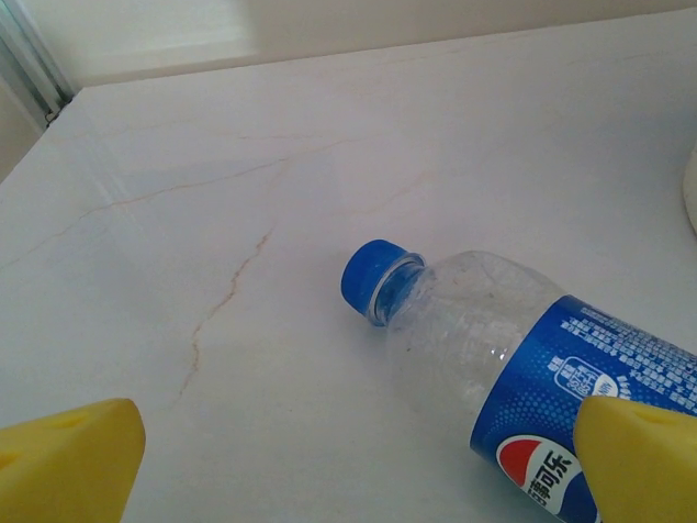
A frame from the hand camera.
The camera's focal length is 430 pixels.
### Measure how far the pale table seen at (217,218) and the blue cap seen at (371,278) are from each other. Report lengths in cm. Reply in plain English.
approx 13.2 centimetres

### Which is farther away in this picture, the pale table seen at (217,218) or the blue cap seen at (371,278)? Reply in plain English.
I'd go with the pale table.

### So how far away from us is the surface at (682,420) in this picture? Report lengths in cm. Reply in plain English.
Approximately 7.7 centimetres.

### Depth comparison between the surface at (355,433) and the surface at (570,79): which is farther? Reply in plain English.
That's the surface at (570,79).

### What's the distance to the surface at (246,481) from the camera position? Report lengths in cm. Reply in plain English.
It's roughly 15.2 centimetres from the lens.

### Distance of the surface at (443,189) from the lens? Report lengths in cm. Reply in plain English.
The surface at (443,189) sits about 24.1 centimetres away.

